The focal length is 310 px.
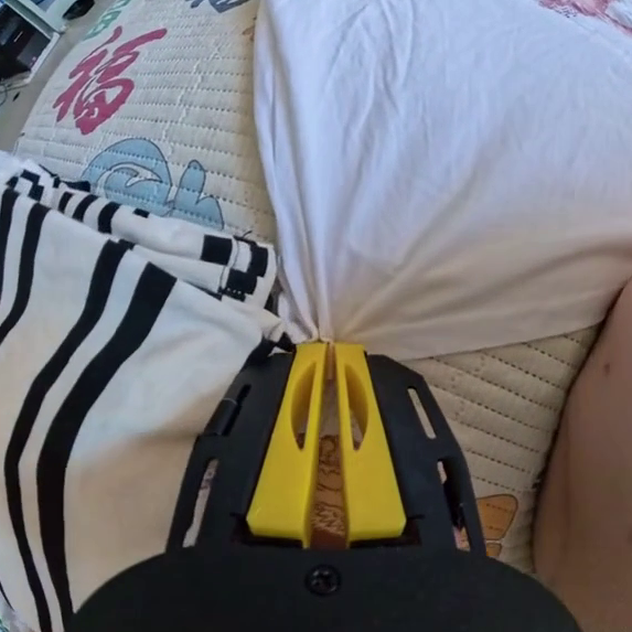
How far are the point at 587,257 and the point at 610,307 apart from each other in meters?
0.033

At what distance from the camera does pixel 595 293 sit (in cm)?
12.3

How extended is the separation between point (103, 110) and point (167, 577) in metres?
0.276

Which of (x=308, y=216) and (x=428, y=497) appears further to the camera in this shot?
(x=308, y=216)

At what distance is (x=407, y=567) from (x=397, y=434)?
38mm

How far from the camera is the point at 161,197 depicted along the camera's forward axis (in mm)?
165

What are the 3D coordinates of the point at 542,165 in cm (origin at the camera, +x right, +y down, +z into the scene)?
(11.7, -8.2, 12.6)

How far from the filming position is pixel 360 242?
0.140 m

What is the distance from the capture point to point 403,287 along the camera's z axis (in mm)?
136

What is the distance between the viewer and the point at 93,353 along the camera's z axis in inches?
3.97

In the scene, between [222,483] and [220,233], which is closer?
[222,483]

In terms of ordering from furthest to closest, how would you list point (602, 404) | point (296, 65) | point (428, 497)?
point (296, 65) → point (602, 404) → point (428, 497)

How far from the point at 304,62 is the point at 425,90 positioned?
2.63 inches

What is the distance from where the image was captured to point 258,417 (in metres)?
0.085

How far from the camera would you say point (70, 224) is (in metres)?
0.095

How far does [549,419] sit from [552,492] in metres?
0.043

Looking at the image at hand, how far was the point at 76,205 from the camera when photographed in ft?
0.367

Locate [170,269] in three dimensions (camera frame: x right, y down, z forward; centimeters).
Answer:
(-5.8, -1.9, 11.7)

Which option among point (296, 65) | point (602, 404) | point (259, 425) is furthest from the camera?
point (296, 65)

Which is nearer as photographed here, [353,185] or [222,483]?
[222,483]

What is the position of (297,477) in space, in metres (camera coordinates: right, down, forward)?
(-0.005, 0.039, 0.069)

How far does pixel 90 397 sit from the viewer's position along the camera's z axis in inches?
3.68

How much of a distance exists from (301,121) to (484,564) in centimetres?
18.0
